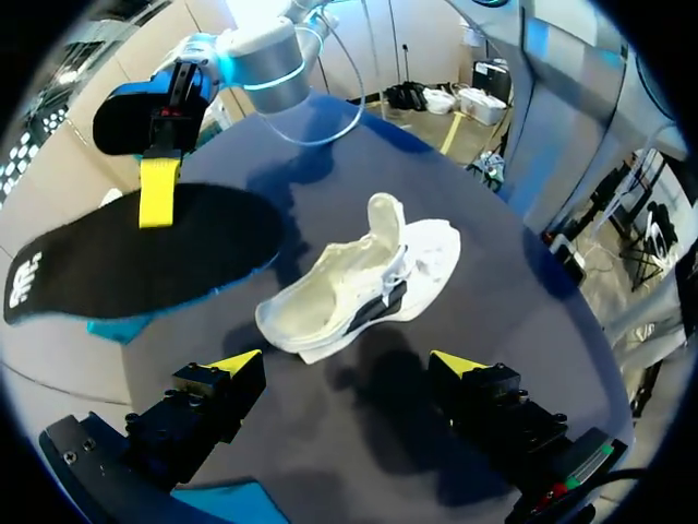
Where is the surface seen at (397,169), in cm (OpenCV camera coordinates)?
(10.3, -20.0, 43.5)

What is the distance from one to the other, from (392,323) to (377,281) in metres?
0.108

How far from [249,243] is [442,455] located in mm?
340

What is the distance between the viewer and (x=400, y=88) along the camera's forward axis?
1740 millimetres

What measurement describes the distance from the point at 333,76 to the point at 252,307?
7.216 feet

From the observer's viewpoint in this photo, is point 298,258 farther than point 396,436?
Yes

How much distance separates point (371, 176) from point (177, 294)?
1.398 feet

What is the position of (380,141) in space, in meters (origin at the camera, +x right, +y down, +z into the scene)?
(0.079, -0.300, 0.489)

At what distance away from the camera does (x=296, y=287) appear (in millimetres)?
267

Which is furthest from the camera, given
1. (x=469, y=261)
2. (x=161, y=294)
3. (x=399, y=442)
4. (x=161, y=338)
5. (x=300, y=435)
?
(x=161, y=338)

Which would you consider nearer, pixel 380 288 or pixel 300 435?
pixel 380 288

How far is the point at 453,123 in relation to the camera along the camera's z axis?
65.51 inches

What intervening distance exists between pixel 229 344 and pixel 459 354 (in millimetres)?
360

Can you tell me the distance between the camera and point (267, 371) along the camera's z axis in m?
0.311

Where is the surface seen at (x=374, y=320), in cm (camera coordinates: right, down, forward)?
(3.5, 6.8, 28.9)

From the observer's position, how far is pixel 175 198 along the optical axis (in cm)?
10.5

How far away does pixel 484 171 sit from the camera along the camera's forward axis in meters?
0.914

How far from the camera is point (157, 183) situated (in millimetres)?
90

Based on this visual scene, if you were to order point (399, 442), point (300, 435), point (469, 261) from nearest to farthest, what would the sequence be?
1. point (399, 442)
2. point (300, 435)
3. point (469, 261)

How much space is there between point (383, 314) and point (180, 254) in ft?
0.769

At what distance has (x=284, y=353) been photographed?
320 millimetres

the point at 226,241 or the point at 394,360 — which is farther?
the point at 394,360

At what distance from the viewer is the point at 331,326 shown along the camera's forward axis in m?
0.244
